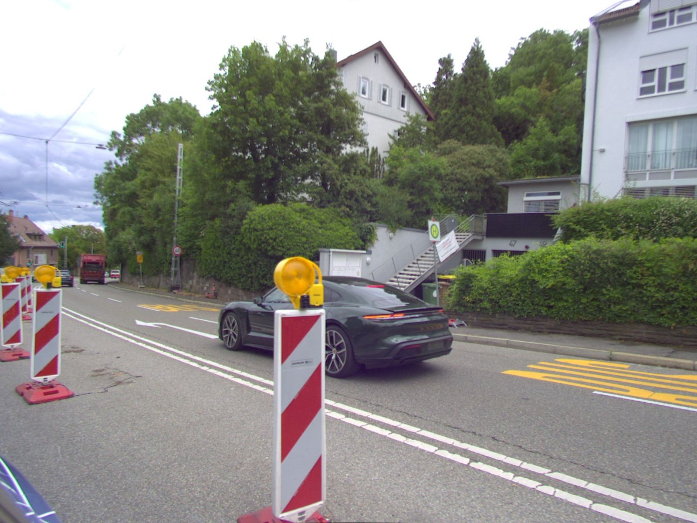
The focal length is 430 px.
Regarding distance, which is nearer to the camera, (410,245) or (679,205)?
(679,205)

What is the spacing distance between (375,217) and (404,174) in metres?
4.05

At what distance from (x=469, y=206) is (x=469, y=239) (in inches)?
202

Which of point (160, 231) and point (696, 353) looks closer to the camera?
point (696, 353)

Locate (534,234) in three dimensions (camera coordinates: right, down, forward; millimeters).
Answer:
(8662, -1217, 20096)

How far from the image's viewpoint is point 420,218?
76.3 ft

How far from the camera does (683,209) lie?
42.3 feet

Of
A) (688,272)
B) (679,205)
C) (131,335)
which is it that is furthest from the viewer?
(679,205)

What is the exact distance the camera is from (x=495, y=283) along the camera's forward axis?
11316mm

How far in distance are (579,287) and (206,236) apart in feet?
62.5

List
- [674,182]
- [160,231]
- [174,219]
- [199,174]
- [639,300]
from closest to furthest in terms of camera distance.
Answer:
[639,300], [674,182], [199,174], [174,219], [160,231]

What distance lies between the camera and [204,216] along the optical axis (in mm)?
29532

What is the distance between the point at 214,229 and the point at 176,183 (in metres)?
10.1

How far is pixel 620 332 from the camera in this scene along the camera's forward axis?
923cm

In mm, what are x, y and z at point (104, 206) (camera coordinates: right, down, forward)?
(-29625, -6516, 53319)

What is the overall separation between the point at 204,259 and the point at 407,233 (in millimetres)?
11144

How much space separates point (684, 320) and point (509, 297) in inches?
141

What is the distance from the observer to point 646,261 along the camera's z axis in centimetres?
895

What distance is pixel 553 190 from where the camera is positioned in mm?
21494

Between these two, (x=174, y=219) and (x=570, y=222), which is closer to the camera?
(x=570, y=222)

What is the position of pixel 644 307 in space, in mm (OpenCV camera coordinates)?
(6220, 948, 9053)

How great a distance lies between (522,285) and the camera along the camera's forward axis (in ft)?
35.0

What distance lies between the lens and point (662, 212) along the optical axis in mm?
13288
